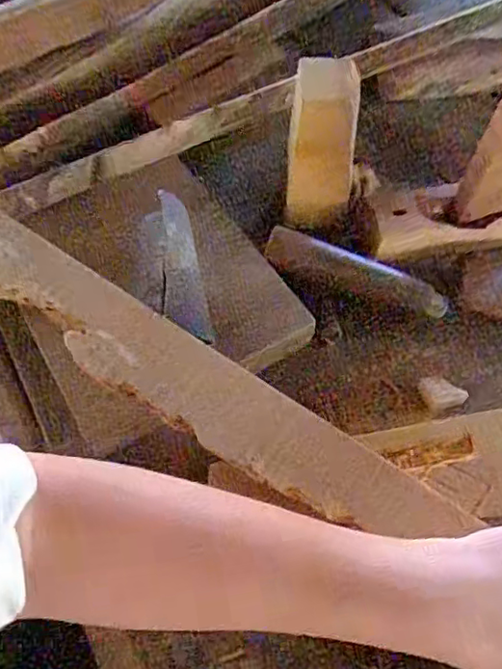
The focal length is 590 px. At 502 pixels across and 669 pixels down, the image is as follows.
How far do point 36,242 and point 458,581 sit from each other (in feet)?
1.012

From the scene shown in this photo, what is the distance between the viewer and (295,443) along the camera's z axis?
0.323 metres

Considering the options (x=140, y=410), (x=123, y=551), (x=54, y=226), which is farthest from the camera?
(x=54, y=226)

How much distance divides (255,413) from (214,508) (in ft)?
0.230

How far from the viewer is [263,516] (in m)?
0.280

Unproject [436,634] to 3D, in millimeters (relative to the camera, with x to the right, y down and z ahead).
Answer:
(82, 134, 264)

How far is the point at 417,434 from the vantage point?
0.362m

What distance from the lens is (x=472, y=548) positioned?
0.287m

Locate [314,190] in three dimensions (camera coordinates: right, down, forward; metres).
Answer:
(0.049, -0.113, 0.475)

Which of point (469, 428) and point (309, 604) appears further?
point (469, 428)

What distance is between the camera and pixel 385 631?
0.266 meters

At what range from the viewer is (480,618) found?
0.262 metres

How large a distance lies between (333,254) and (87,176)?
19.5 cm

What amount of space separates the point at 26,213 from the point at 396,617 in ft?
1.182

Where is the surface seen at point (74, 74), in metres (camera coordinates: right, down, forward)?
(-0.160, -0.234, 0.535)

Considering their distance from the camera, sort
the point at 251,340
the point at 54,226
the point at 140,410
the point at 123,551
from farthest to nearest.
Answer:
the point at 54,226 → the point at 251,340 → the point at 140,410 → the point at 123,551

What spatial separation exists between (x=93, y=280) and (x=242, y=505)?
0.173 metres

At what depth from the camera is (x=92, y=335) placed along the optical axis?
1.146ft

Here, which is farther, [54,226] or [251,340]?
[54,226]

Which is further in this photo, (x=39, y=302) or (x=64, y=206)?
(x=64, y=206)

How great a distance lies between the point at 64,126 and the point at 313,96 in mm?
197

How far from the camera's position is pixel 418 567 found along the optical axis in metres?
0.275

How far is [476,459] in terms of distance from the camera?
35.5 centimetres
